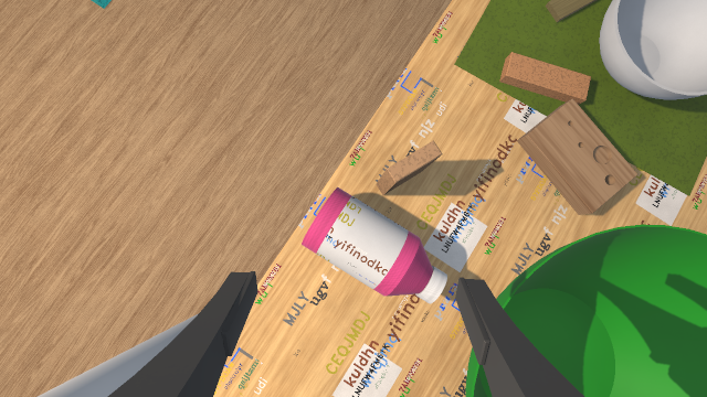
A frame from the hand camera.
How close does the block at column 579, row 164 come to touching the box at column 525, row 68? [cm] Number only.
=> 0.6
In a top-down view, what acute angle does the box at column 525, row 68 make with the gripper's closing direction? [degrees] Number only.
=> 15
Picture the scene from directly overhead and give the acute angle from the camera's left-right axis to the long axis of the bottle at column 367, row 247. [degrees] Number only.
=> 32
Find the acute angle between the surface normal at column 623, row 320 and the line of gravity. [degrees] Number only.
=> 62
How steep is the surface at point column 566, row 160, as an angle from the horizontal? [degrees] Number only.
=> 0
